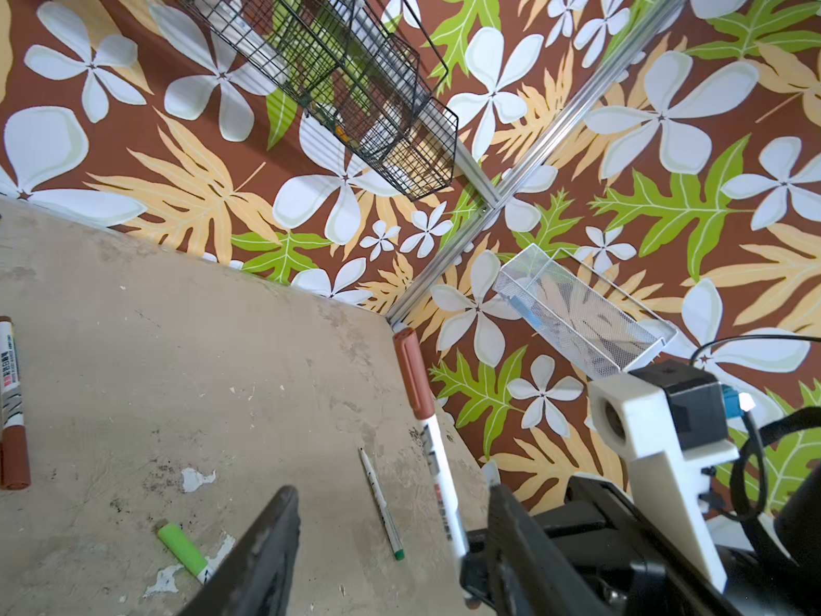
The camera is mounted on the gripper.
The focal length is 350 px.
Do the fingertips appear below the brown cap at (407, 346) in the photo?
Yes
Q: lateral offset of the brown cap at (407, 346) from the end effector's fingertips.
Right by 0.009 m
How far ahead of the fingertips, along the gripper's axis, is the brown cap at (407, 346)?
0.080 m
